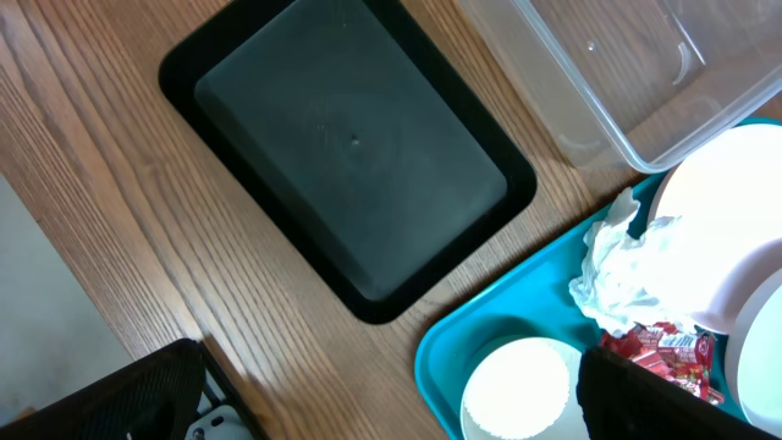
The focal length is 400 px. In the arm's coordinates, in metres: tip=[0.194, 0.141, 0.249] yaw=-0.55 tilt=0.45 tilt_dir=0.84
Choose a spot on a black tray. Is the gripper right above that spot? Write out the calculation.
Black tray: at (477, 121)
Spot straight below the gripper: (367, 254)
Error right in the image ≈ 0.097 m
Error up in the image ≈ 0.118 m
Image right, in the arm's axes = (cos(yaw), sin(yaw)) = (cos(-0.55), sin(-0.55)) = (0.853, -0.523)
Image up, in the arm's axes = (-sin(yaw), cos(yaw)) = (0.523, 0.853)
Move = error right * image right + error up * image up = 0.097 * (0.853, -0.523) + 0.118 * (0.523, 0.853) = (0.144, 0.050) m
New position = tip + move = (0.194, 0.141) + (0.144, 0.050) = (0.338, 0.191) m
Distance to move = sqrt(0.144^2 + 0.050^2) = 0.152 m
Lined up (within 0.02 m)? 0.152 >= 0.02, so no
